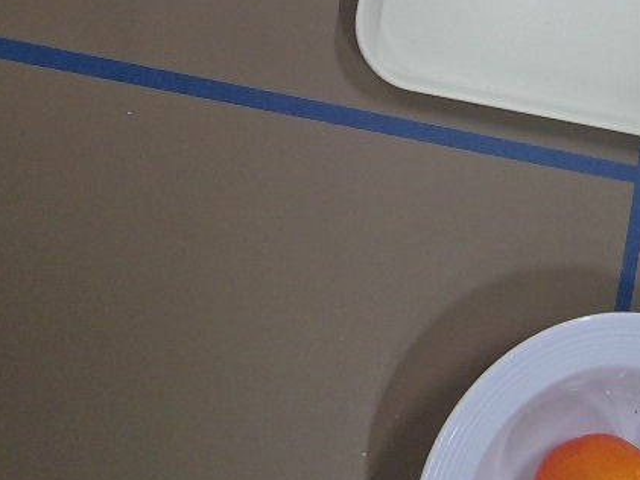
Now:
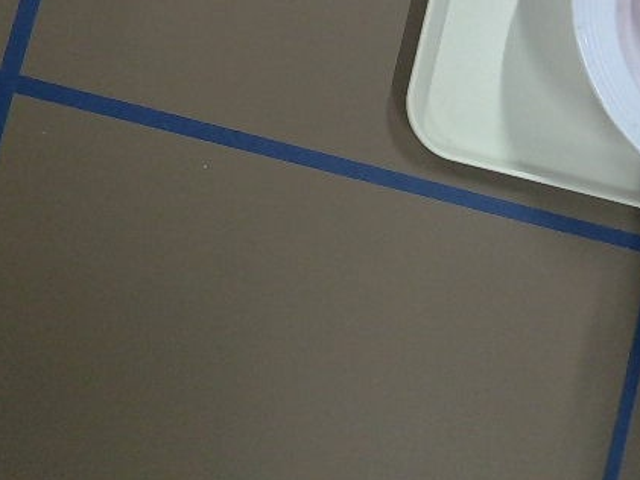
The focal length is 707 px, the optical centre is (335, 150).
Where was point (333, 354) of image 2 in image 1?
[290, 314]
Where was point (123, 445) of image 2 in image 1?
[58, 431]
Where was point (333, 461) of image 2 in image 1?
[297, 430]
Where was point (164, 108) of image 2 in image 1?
[78, 48]
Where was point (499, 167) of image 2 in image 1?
[464, 96]
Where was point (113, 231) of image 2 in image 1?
[28, 192]
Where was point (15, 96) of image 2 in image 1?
out of view
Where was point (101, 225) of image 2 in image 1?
[13, 186]
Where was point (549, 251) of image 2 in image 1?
[524, 186]
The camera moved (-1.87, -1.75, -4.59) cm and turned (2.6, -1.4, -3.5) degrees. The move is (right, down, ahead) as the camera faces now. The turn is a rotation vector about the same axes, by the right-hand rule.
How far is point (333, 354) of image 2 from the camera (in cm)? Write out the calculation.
Same point in image 1: (290, 314)
Lens distortion: small
With the camera's turn undone = (290, 314) rotated by (-2.6, 1.4, 3.5) degrees = (296, 345)
Shift in x = 296 - 333 = -37 px
Pixels from centre = 296 - 335 = -39 px
Depth = (focal length * move right - pixels from centre * move ahead) / shift = (707 * (-1.87) - (-39) * (-4.59)) / (-37) = (-1322.09 - 179.01) / (-37) = -1501.1 / (-37) = 40.6 cm
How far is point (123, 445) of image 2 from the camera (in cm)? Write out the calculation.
Same point in image 1: (58, 431)
Lens distortion: small
With the camera's turn undone = (58, 431) rotated by (-2.6, 1.4, 3.5) degrees = (55, 449)
Shift in x = 55 - 123 = -68 px
Pixels from centre = 55 - 335 = -280 px
Depth = (focal length * move right - pixels from centre * move ahead) / shift = (707 * (-1.87) - (-280) * (-4.59)) / (-68) = (-1322.09 - 1285.2) / (-68) = -2607.29 / (-68) = 38.3 cm
